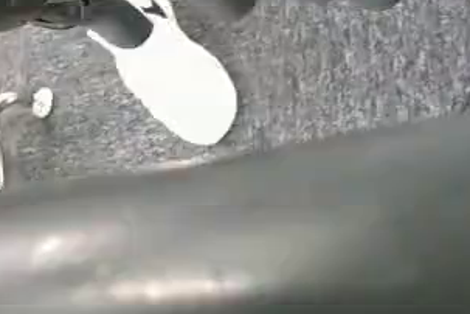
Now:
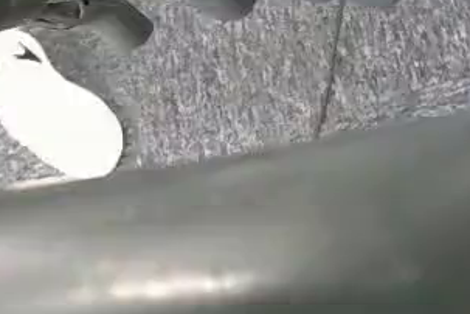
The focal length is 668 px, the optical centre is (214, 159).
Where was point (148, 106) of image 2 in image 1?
[267, 78]
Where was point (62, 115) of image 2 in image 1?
[180, 74]
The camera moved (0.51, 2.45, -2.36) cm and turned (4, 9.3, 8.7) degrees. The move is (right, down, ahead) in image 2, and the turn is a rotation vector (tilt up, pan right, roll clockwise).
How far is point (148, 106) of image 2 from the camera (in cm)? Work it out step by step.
In image 1: (267, 78)
Lens distortion: small
With the camera's turn undone = (267, 78) rotated by (-4, -9.3, -8.7) degrees = (149, 126)
Shift in y = 126 - 106 = 20 px
Pixels from centre = 126 - 159 = -33 px
Depth = (focal length * move down - pixels from centre * move ahead) / shift = (668 * 2.45 - (-33) * (-2.36)) / 20 = (1636.6 - 77.88) / 20 = 1558.72 / 20 = 77.9 cm
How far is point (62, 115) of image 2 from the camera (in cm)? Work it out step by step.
In image 1: (180, 74)
Lens distortion: small
With the camera's turn undone = (180, 74) rotated by (-4, -9.3, -8.7) degrees = (61, 134)
Shift in y = 134 - 115 = 19 px
Pixels from centre = 134 - 159 = -25 px
Depth = (focal length * move down - pixels from centre * move ahead) / shift = (668 * 2.45 - (-25) * (-2.36)) / 19 = (1636.6 - 59) / 19 = 1577.6 / 19 = 83.0 cm
